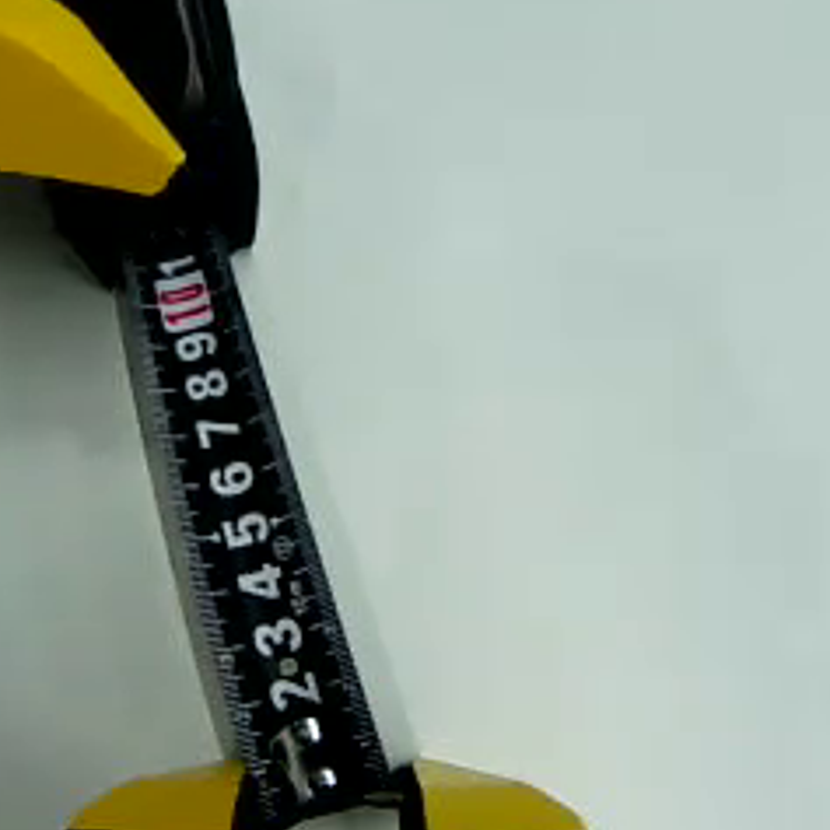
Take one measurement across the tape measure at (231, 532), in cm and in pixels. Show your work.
Actual size ≈ 2.4 cm
Edge pixels: (171, 551), (302, 511)
Size in pixels = √((302 - 171)² + (551 - 511)²) = 137 px
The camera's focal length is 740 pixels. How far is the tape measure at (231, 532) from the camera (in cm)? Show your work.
Distance from the camera = focal length × actual size / size in pixels = 740 × 2.4 / 137 = 13.0 cm
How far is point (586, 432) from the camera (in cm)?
15.0
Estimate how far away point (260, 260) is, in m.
0.168
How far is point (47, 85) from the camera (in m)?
0.104
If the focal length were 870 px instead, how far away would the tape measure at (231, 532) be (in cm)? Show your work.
Distance from the camera = focal length × actual size / size in pixels = 870 × 2.4 / 137 = 15.2 cm
